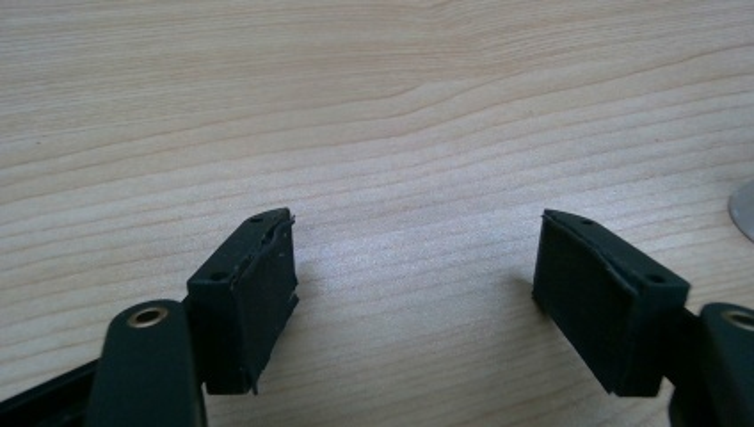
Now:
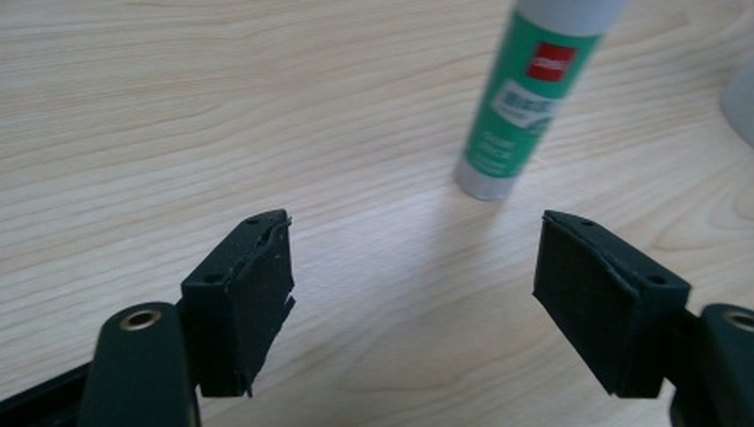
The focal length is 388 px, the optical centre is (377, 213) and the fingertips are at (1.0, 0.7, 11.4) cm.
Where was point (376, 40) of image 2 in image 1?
[596, 19]
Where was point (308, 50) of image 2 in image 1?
[513, 27]
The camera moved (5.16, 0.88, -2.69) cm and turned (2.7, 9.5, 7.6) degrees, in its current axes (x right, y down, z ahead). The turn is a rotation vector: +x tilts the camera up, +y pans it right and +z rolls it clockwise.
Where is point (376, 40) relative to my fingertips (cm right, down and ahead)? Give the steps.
In image 1: (596, 19)
Lens distortion: small
Without the rotation = (596, 19) rotated by (-2.7, -9.5, -7.6) degrees = (491, 33)
Disparity in x = 491 - 376 = 115 px
Pixels from centre = 491 - 377 = 114 px
Depth = (focal length * move right - pixels from centre * move ahead) / disparity = (388 * 5.16 - 114 * (-2.69)) / 115 = (2002.08 - (-306.66)) / 115 = 2308.74 / 115 = 20.1 cm
Right of the camera = (x - centre x) * depth / focal length = (376 - 377) * 20.1 / 388 = -0.1 cm
Down from the camera = (y - centre y) * depth / focal length = (40 - 213) * 20.1 / 388 = -9.0 cm
From the fingertips = (right, down, depth) - fingertips = (-0.1, -9.0, 20.1) - (1.0, 0.7, 11.4) = (-1.1, -9.7, 8.7) cm
Between the fingers? no
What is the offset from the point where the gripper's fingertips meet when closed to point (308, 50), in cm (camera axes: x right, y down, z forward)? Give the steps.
In image 1: (513, 27)
Lens distortion: small
Without the rotation = (513, 27) rotated by (-2.7, -9.5, -7.6) degrees = (420, 44)
Disparity in x = 420 - 308 = 112 px
Pixels from centre = 420 - 377 = 43 px
Depth = (focal length * move right - pixels from centre * move ahead) / disparity = (388 * 5.16 - 43 * (-2.69)) / 112 = (2002.08 - (-115.67)) / 112 = 2117.75 / 112 = 18.9 cm
Right of the camera = (x - centre x) * depth / focal length = (308 - 377) * 18.9 / 388 = -3.4 cm
Down from the camera = (y - centre y) * depth / focal length = (50 - 213) * 18.9 / 388 = -7.9 cm
From the fingertips = (right, down, depth) - fingertips = (-3.4, -7.9, 18.9) - (1.0, 0.7, 11.4) = (-4.4, -8.6, 7.5) cm
Between the fingers? no
